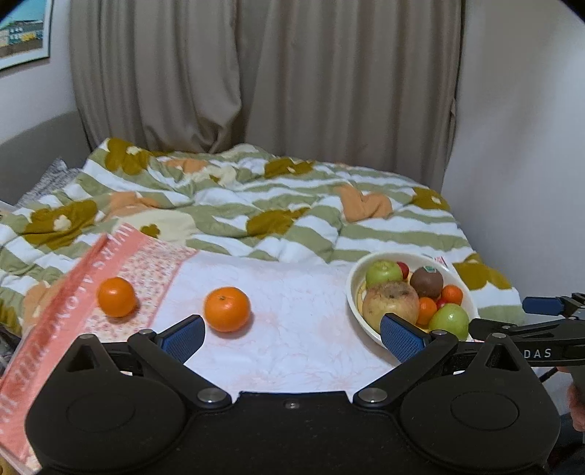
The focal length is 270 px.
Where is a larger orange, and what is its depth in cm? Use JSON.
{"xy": [227, 309], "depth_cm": 30.8}
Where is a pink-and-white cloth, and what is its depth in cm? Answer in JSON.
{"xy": [293, 351], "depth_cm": 31.2}
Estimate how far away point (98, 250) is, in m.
0.404
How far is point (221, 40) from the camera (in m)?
0.946
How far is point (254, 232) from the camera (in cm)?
80.3
